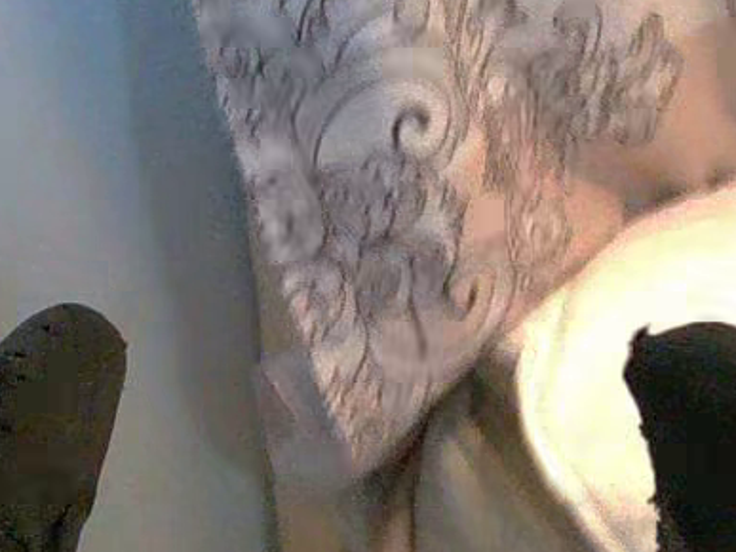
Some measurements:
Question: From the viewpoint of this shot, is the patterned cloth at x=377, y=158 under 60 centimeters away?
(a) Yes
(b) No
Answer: a

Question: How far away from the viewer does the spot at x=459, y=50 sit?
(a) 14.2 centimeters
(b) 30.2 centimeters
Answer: b

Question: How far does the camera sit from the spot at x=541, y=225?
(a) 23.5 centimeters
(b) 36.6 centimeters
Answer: b

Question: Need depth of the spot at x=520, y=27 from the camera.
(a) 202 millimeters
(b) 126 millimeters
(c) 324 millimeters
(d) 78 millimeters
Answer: c

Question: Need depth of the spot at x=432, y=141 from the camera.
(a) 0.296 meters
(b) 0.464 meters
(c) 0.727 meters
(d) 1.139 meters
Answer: a

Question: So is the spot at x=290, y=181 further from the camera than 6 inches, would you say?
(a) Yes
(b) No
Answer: a

